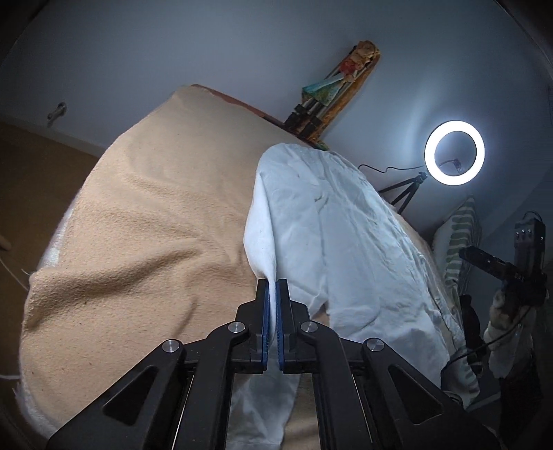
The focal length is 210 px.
Checking the surface at [144, 134] against the white cloth seen at [346, 235], the one with less depth is the surface at [144, 134].
From the surface at [153, 374] to the white cloth seen at [346, 235] it is 287 millimetres.
The estimated depth of the surface at [153, 374] from the camera is 52 millimetres.
Of the surface at [199, 243] and the surface at [330, 113], the camera is farther from the surface at [330, 113].
From the viewpoint of this photo, the surface at [413, 341] is 241 millimetres away.
